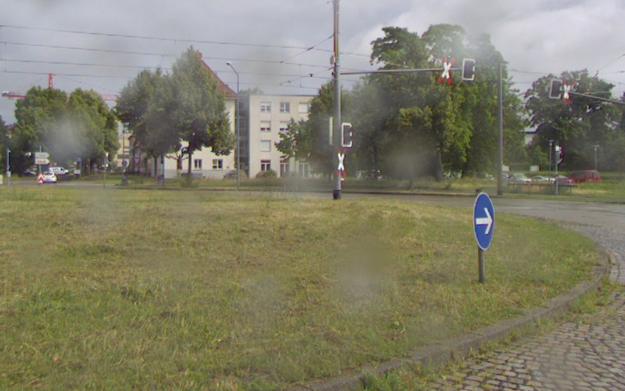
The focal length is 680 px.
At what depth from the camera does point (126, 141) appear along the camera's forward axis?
71.3 metres

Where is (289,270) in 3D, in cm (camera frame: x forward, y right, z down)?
(768, -27, 79)

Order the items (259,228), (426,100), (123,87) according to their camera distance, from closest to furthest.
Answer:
(259,228), (426,100), (123,87)

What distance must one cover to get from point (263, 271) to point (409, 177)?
55.4m

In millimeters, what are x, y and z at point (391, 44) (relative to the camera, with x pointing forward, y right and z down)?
(59447, 6551, -12428)

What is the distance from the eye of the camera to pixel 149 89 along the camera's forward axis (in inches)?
2336

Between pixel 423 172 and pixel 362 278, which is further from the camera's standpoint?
pixel 423 172

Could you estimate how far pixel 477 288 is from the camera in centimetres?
730

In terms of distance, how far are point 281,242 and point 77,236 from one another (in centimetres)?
295

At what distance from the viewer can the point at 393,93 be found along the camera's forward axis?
52.3 m

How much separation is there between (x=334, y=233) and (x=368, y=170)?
2381 inches

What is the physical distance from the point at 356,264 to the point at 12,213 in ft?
25.4

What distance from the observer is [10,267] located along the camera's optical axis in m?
7.14

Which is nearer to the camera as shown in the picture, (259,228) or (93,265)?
(93,265)

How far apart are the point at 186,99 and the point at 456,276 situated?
5143 cm

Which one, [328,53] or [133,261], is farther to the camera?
[328,53]

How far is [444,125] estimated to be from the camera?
172 feet

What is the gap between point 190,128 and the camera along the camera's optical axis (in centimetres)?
6113

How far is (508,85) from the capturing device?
71.0 m

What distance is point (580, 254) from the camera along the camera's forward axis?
10.3 meters

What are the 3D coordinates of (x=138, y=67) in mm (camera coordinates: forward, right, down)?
(69045, -18198, -12841)

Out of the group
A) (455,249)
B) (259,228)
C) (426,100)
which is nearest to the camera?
(455,249)

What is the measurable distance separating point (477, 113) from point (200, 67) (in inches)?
1047
